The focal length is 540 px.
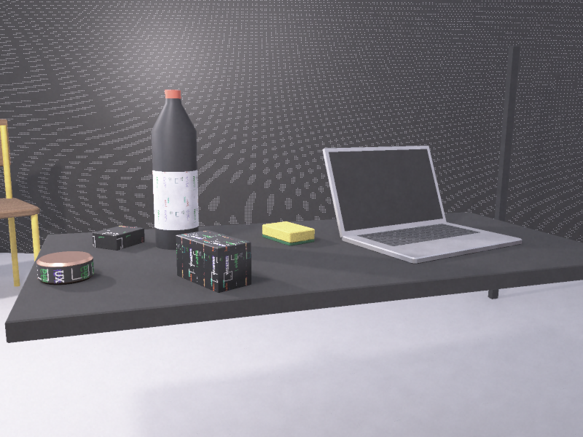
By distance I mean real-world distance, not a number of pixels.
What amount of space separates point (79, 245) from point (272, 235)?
15.64 inches

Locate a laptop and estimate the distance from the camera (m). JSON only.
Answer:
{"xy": [398, 205], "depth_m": 1.256}

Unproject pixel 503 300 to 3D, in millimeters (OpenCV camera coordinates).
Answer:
(1044, 404, 2650)

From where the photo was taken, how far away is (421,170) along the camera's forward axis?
4.328 ft

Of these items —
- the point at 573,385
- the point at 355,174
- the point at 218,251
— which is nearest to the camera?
the point at 218,251

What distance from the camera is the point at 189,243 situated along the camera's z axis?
0.856m

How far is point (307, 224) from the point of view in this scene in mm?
1333

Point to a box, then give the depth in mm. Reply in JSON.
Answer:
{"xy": [214, 260], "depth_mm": 807}

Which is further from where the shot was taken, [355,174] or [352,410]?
[352,410]

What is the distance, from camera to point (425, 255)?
1001mm

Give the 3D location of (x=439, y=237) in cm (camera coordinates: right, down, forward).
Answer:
(31.6, 4.0, 115.1)

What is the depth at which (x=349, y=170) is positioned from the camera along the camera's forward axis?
3.946ft

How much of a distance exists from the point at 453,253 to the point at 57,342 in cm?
167.9

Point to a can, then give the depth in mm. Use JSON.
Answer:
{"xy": [65, 267], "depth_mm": 834}

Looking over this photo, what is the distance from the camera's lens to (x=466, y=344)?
6.994ft

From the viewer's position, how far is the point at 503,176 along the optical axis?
2.548 metres

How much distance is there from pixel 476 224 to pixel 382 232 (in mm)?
314

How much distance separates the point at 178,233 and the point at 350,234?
0.368m

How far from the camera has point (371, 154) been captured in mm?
1247

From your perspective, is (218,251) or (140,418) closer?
(218,251)
